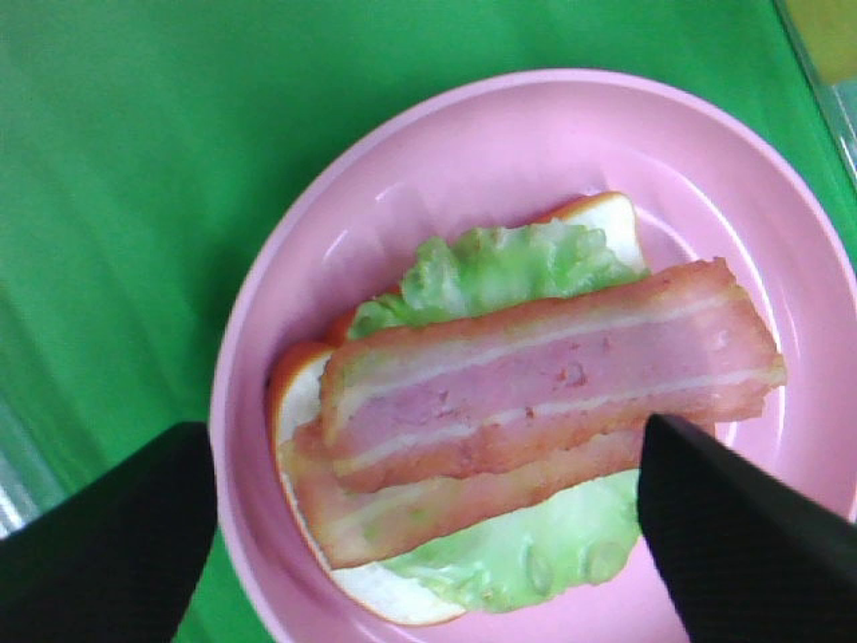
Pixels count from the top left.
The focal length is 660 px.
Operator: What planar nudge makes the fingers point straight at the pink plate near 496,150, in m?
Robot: Right: 0.023 m and up: 0.041 m.
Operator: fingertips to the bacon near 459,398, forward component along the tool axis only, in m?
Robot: Around 0.061 m.
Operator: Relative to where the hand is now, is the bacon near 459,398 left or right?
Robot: Right.
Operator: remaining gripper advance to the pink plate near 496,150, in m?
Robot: Around 0.105 m.
